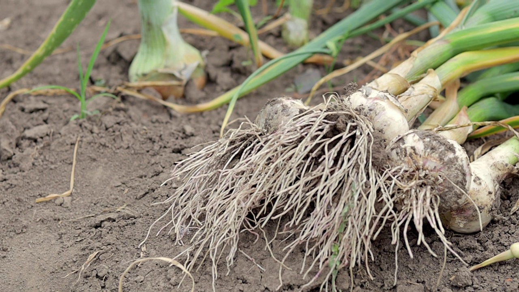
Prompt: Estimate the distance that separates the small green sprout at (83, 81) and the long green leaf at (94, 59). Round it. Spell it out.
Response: Two centimetres

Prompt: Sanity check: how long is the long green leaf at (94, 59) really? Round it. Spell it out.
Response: Seven centimetres

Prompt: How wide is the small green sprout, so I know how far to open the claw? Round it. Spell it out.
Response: Eight centimetres

